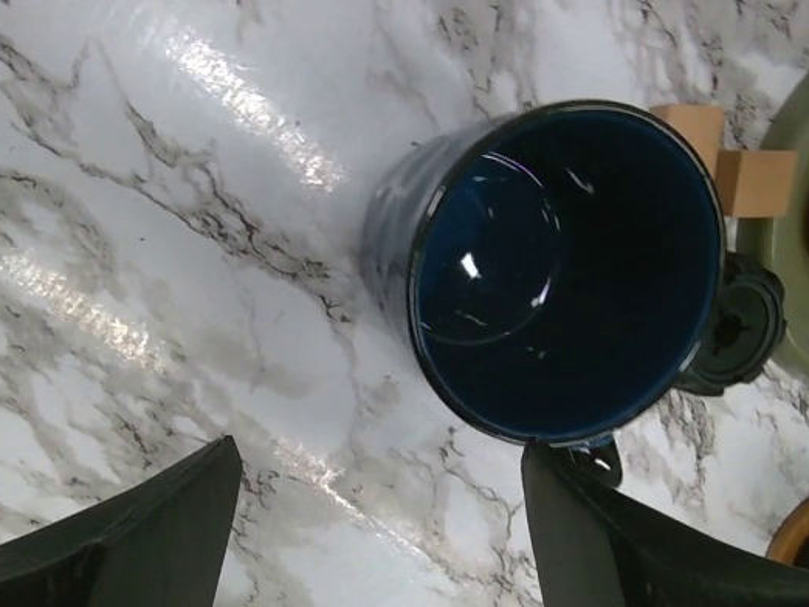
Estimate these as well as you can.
### does the tool need to go right to center on the dark-blue mug at (572, 262)
Yes.

### The black doughnut at (743, 316) is on the left or the right of the end effector?
Right.

### How far forward until the jaws are level with the black doughnut at (743, 316)? Report lengths in cm. Round it. Write numbers in words.
Nine centimetres.

### how far in front of the tool tip is the dark-blue mug at (572, 262), along the approach
Report lengths in cm. Round it. Write numbers in words.
Ten centimetres.

